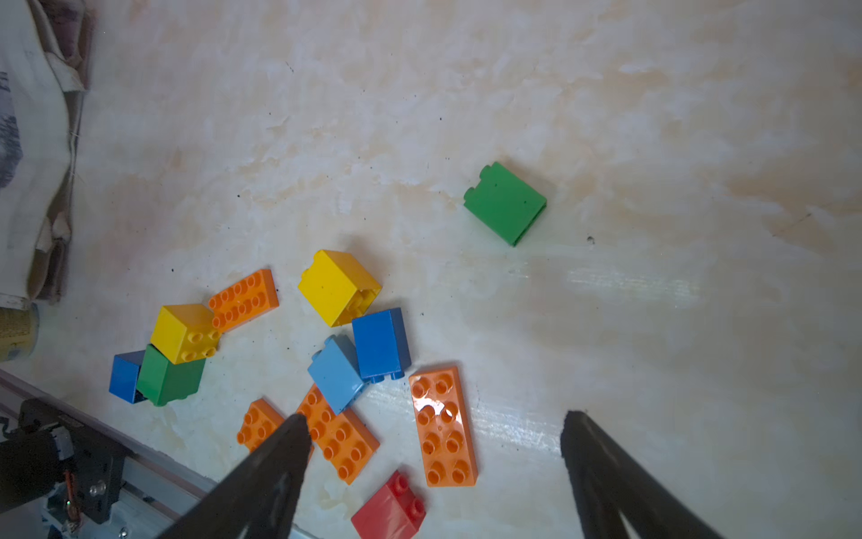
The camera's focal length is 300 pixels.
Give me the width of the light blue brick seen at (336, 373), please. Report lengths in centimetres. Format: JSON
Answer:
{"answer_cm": 3.6}
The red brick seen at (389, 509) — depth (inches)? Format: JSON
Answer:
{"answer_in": 7.6}
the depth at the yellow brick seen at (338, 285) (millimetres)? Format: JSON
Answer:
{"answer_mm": 197}
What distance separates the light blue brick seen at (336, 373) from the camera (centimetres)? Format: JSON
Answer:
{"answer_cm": 21.2}
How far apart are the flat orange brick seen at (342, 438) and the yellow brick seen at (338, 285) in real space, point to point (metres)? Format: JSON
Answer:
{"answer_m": 0.103}
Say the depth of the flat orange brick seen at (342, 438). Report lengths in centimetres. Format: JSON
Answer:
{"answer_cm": 21.2}
